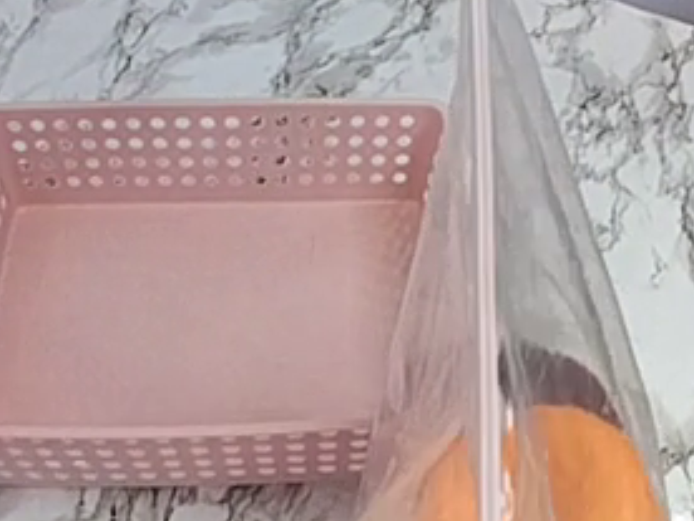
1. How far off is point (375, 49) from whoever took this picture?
64.8 centimeters
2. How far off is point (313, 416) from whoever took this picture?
45.5 centimeters
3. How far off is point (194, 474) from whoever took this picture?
40.2 centimeters
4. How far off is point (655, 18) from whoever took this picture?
70.4 centimeters
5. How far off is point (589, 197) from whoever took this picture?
56.5 centimeters
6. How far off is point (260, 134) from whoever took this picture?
48.5 centimeters
